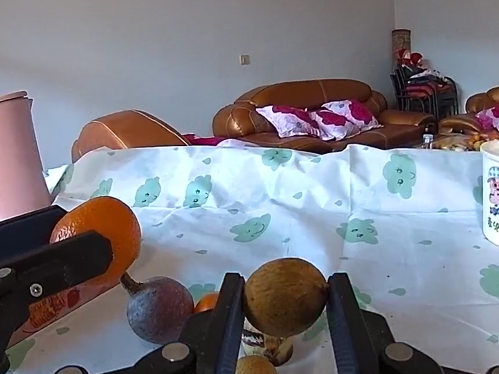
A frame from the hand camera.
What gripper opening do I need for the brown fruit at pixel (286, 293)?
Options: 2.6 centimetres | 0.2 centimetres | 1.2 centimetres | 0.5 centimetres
2.6 centimetres
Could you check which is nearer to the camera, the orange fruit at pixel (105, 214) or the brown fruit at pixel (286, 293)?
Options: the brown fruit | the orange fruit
the brown fruit
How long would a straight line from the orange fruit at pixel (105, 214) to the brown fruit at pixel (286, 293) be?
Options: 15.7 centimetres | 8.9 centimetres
8.9 centimetres
